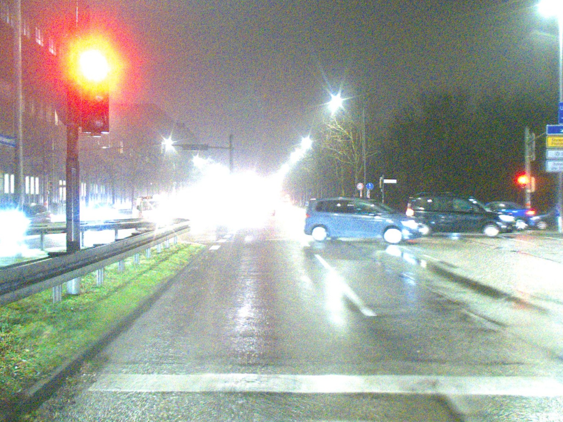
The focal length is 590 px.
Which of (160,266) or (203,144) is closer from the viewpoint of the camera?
(160,266)

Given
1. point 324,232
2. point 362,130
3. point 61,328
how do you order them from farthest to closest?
point 362,130, point 324,232, point 61,328

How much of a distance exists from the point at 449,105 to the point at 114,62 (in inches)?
2565

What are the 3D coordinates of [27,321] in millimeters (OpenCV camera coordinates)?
(-2782, 1149, 6509)

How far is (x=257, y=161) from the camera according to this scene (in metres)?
42.2

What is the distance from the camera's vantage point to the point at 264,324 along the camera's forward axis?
7.57m

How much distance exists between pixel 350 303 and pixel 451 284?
3.10 meters

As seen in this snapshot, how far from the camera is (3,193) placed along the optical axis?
53652mm

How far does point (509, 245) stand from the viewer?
20381mm

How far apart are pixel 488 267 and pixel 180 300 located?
26.3 ft

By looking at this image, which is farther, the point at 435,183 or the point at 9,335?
the point at 435,183

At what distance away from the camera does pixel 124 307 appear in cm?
774

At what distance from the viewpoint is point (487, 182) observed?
5558cm

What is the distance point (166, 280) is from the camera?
10.8 metres

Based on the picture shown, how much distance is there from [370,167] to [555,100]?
89.1ft

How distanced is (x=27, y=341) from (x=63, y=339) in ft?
1.08

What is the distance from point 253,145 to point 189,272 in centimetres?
2945

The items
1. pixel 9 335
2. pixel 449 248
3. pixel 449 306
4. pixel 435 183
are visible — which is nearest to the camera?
pixel 9 335

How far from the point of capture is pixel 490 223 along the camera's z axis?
2413 cm

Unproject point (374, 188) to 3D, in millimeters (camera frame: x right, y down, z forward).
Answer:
(8258, -1875, 52775)

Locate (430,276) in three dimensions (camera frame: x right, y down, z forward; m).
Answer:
(3.14, 1.32, 12.54)

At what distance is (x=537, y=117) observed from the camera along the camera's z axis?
2608cm

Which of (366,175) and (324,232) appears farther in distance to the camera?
(366,175)
